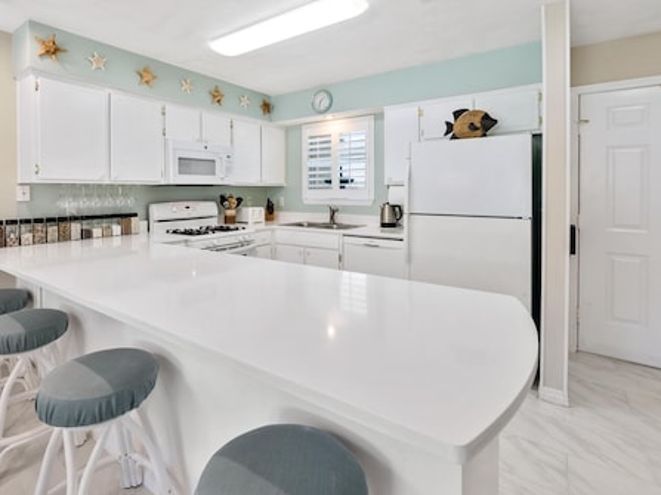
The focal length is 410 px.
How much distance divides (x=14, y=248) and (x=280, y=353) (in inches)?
97.4

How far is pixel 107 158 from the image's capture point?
2.99 meters

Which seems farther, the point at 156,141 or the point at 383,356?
the point at 156,141

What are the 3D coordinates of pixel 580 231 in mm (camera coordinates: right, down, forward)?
(1982, -124, 3511)

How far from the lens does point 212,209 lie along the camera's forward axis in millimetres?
4152

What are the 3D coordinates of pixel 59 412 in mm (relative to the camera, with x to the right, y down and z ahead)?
(-815, 498, 1164)

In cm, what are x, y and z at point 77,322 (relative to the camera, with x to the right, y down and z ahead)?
(-131, 39, 202)

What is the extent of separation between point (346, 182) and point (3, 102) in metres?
2.97

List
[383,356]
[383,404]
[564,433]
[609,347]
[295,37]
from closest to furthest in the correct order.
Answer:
[383,404], [383,356], [564,433], [295,37], [609,347]

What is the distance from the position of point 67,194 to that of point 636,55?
4.33 m

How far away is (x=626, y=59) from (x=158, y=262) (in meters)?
3.55

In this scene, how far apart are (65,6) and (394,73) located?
2.59 metres

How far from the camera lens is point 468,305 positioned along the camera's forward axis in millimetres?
1347

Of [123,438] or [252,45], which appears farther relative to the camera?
[252,45]

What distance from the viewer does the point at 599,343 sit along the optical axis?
349cm

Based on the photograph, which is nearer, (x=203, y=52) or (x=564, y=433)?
(x=564, y=433)

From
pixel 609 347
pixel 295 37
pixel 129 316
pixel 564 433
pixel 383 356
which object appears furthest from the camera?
pixel 609 347

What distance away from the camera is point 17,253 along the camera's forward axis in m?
2.30

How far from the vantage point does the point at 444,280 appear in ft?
10.1

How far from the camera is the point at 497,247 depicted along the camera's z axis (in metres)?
2.88

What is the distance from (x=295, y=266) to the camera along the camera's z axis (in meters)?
1.93

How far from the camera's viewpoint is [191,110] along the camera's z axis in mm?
3639

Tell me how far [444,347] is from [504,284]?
2.10 m
